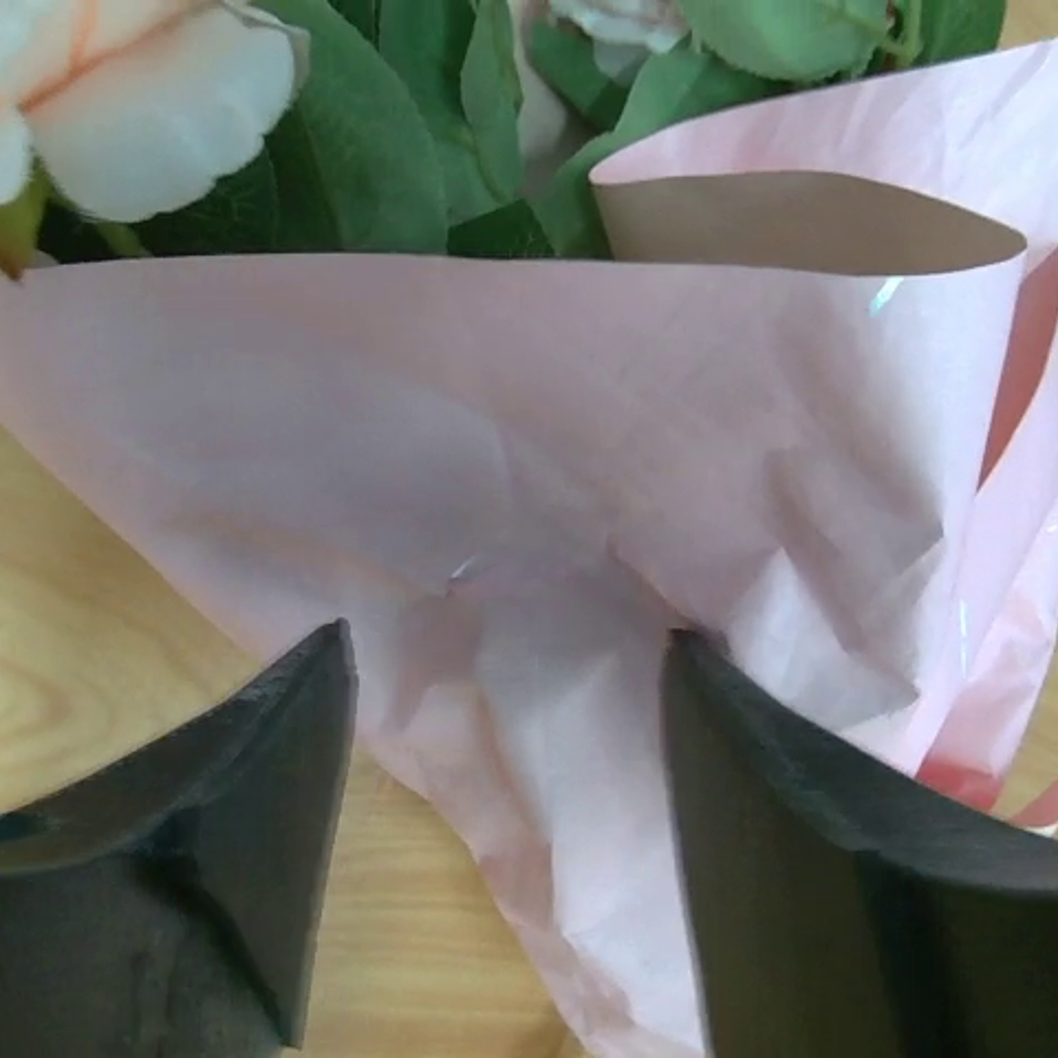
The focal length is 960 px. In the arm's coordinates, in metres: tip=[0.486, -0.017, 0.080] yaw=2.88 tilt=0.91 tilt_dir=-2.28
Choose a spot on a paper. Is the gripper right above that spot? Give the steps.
Paper: at (527, 461)
Going straight down, the gripper lands at: (506, 649)
Error right in the picture ≈ -0.007 m, after correcting for the viewing angle (in raw pixels, the point is right of the landing spot)
Error up in the picture ≈ 0.030 m
Picture right, in the arm's axes = (cos(yaw), sin(yaw)) = (cos(2.88), sin(2.88)) = (-0.966, 0.259)
Picture up, in the arm's axes = (-sin(yaw), cos(yaw)) = (-0.259, -0.966)
Move = error right * picture right + error up * picture up = -0.007 * (-0.966, 0.259) + 0.030 * (-0.259, -0.966) = (-0.001, -0.031) m
Target = tip + move = (0.486, -0.017) + (-0.001, -0.031) = (0.485, -0.048) m
Length of the move = sqrt((-0.001)^2 + (-0.031)^2) = 0.031 m
Lined up (within 0.02 m)? 0.031 >= 0.02, so no
